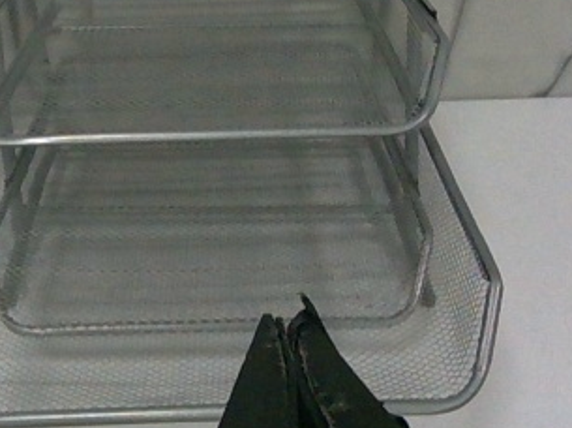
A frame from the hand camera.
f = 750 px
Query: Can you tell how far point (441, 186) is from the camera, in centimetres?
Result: Approx. 40.3 centimetres
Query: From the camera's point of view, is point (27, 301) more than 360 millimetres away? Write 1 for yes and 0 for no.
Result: 1
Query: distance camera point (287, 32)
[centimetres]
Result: Approx. 66.9 centimetres
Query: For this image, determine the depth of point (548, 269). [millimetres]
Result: Approx. 546 millimetres
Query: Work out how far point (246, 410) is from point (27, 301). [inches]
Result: Approx. 17.6 inches
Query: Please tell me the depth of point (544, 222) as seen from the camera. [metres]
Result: Approx. 0.592 metres
